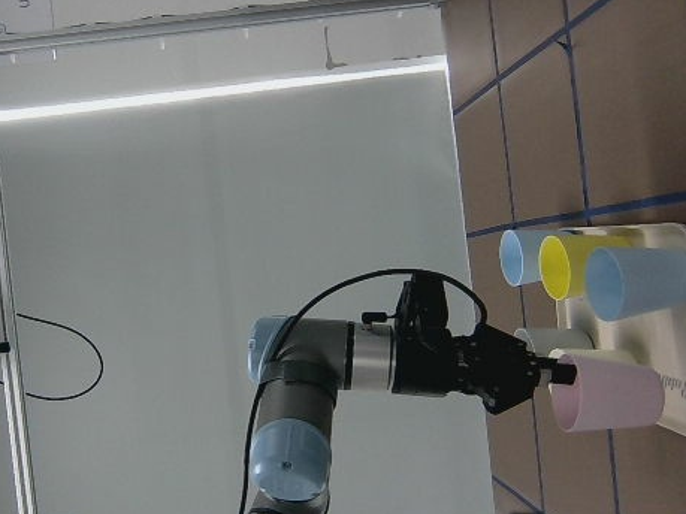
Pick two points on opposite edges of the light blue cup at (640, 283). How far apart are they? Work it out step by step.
Real span ≈ 6.4 cm
Endpoints: (640, 248), (640, 313)
Span in pixels = 313 − 248 = 65 px
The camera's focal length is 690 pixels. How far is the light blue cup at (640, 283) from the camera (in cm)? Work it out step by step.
Distance from the camera = focal length × real span ÷ span in pixels = 690 × 6.4 ÷ 65 = 67.9 cm
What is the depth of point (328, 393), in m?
0.695
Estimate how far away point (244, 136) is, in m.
2.306
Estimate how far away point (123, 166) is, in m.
2.333
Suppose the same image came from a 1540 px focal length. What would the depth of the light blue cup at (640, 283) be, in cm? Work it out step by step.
Distance from the camera = focal length × real span ÷ span in pixels = 1540 × 6.4 ÷ 65 = 151.6 cm
